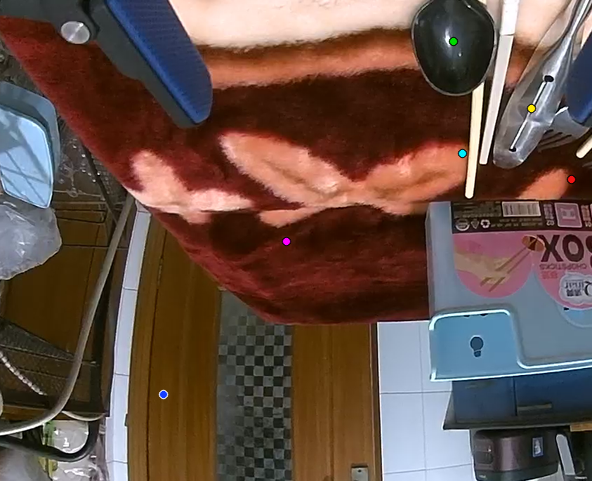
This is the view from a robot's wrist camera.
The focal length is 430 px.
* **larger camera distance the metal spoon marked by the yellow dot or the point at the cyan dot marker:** The point at the cyan dot marker.
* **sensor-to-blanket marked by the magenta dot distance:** 13.5 inches.
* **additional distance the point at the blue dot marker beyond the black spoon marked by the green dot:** 46.3 inches.
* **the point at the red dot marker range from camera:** 8.7 inches.
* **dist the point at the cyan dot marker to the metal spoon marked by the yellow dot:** 2.2 inches.
